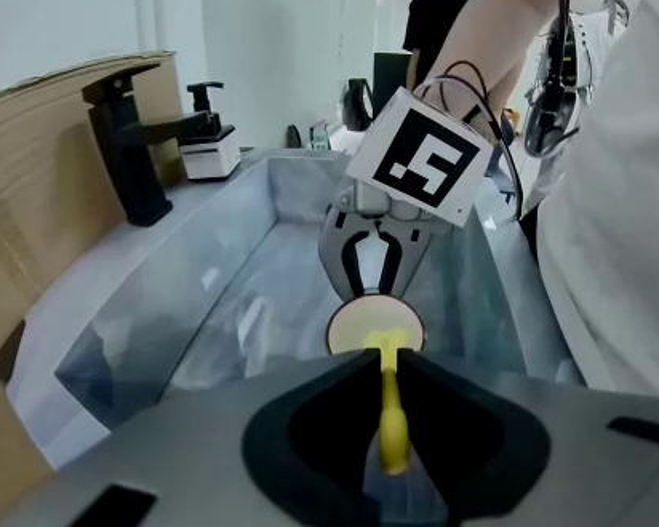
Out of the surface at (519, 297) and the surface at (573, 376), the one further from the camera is the surface at (519, 297).
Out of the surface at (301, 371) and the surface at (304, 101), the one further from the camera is the surface at (304, 101).
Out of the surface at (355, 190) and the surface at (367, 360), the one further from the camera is the surface at (355, 190).
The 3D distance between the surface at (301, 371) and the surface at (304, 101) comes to 1562 millimeters.
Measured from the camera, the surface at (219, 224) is 337 millimeters away.
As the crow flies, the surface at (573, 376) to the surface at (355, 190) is 194 millimeters.
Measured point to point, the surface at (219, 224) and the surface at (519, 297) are 363 millimeters apart.
